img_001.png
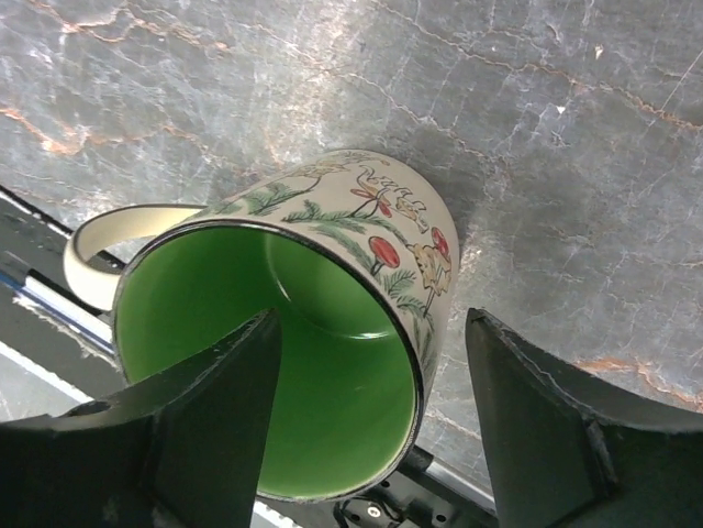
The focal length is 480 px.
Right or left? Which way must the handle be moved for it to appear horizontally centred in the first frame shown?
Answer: right
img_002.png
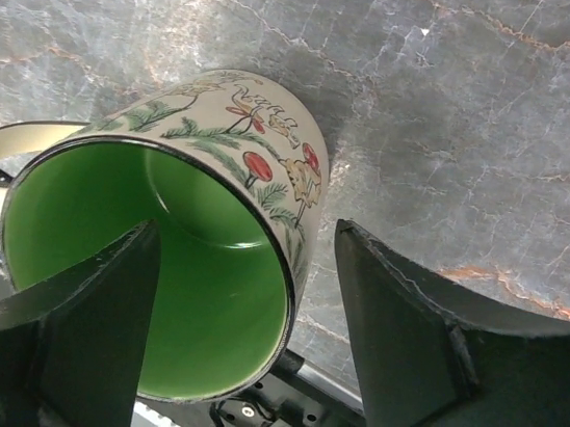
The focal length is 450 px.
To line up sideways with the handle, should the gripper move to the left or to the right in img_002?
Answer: left
